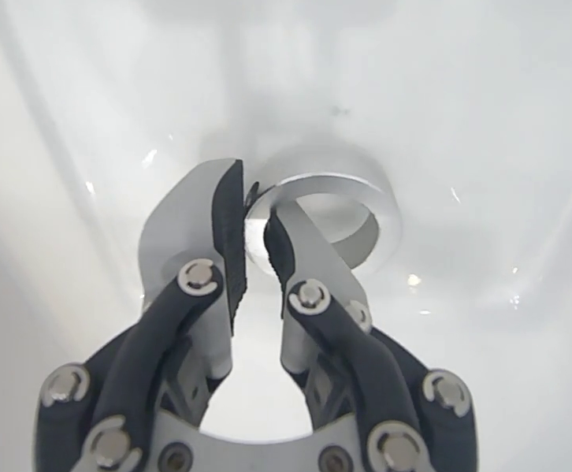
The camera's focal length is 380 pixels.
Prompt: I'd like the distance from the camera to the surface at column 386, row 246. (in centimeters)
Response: ~13.1 centimeters

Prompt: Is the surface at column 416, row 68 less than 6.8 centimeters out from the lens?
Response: no

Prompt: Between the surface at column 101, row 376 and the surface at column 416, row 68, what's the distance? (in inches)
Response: ~4.2 inches

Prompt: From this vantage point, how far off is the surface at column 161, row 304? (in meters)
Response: ~0.082 meters

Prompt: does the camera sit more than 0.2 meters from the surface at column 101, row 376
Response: no

